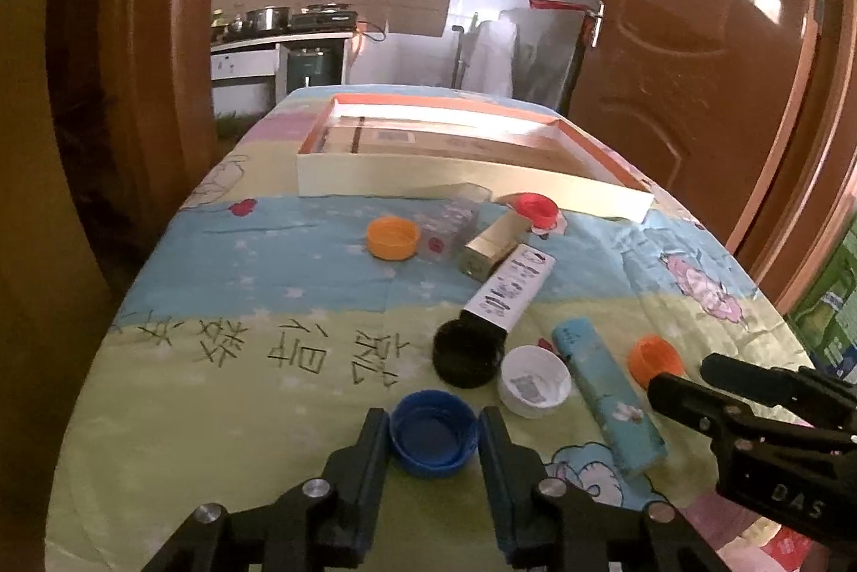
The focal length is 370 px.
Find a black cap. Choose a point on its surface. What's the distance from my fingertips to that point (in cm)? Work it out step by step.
Where the fingertips would meet: at (434, 418), depth ≈ 13.1 cm
Black cap: at (467, 344), depth ≈ 15.4 cm
Ahead = object depth - fingertip depth = 15.4 - 13.1 = 2.3 cm
Right of the fingertips ≈ 1.4 cm
Down from the fingertips ≈ -2.6 cm
Total distance = sqrt(ahead^2 + right^2 + down^2) = sqrt(2.3^2 + 1.4^2 + (-2.6)^2) = 3.7 cm
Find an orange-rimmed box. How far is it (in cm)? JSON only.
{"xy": [391, 145], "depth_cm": 30.9}
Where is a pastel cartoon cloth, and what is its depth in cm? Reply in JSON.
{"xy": [249, 349], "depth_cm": 14.4}
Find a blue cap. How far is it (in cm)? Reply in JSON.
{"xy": [434, 430], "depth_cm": 12.1}
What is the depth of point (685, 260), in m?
0.264
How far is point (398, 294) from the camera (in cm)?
18.2
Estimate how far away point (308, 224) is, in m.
0.215
